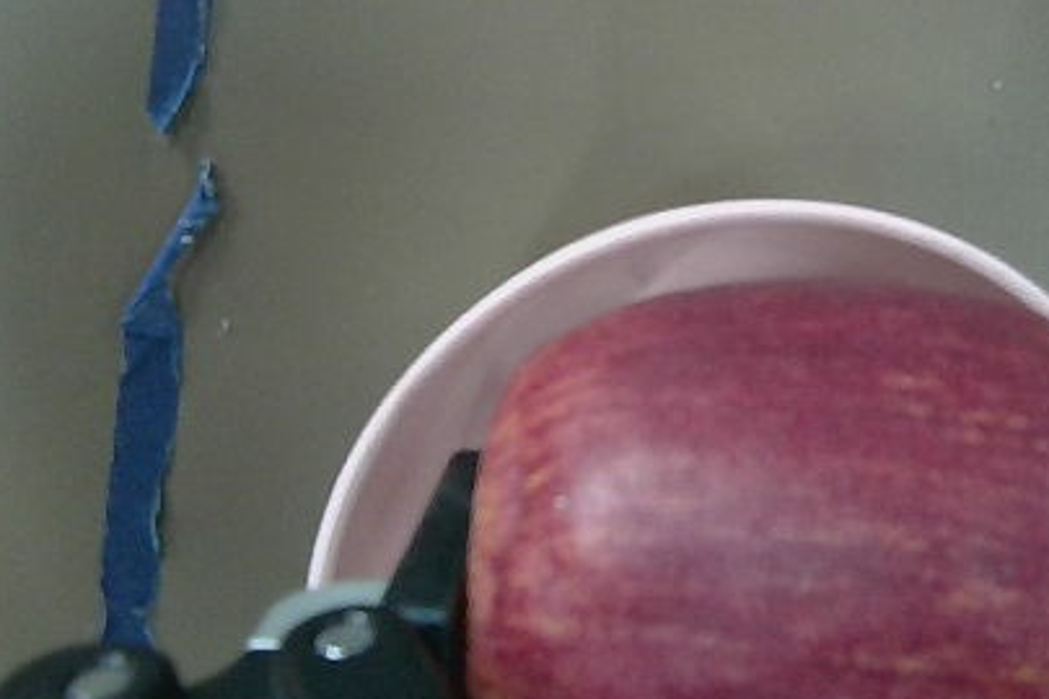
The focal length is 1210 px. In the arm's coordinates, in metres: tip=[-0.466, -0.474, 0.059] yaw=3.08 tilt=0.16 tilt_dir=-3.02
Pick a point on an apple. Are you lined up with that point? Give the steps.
Apple: pixel (819, 550)
Spot straight below the gripper: (781, 509)
Error right in the picture ≈ -0.006 m (as if seen from straight overhead; perspective puts the point's pixel right of the landing spot)
Error up in the picture ≈ 0.017 m (as if seen from straight overhead; perspective puts the point's pixel below the landing spot)
Picture right, in the arm's axes = (cos(yaw), sin(yaw)) = (cos(3.08), sin(3.08)) = (-0.998, 0.062)
Picture up, in the arm's axes = (-sin(yaw), cos(yaw)) = (-0.062, -0.998)
Move = error right · picture right + error up · picture up = -0.006 · (-0.998, 0.062) + 0.017 · (-0.062, -0.998) = (0.005, -0.017) m
Target = tip + move = (-0.466, -0.474) + (0.005, -0.017) = (-0.461, -0.491) m
Distance to move = √(0.005² + (-0.017)²) = 0.018 m
Lined up (within 0.02 m)? 0.018 < 0.02, so yes
